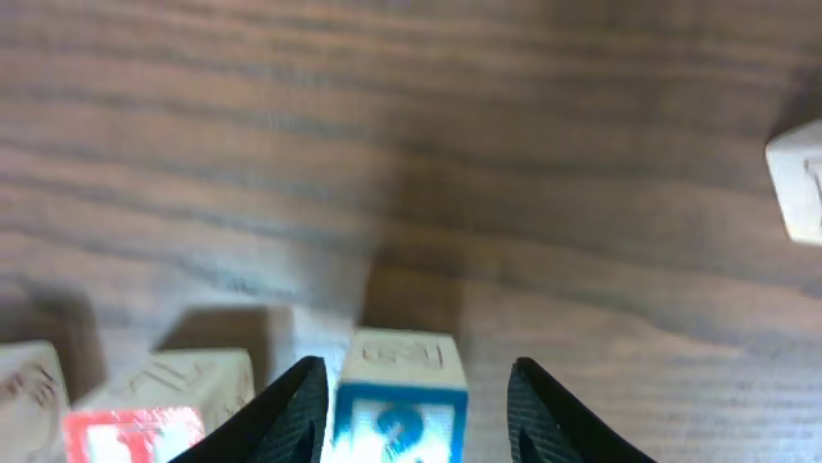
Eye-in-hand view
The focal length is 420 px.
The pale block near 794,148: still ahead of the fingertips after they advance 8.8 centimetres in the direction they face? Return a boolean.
False
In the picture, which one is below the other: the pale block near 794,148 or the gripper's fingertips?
The gripper's fingertips.
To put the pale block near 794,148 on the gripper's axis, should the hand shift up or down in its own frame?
Up.
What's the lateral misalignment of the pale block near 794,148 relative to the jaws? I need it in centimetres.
10.0 centimetres to the right.
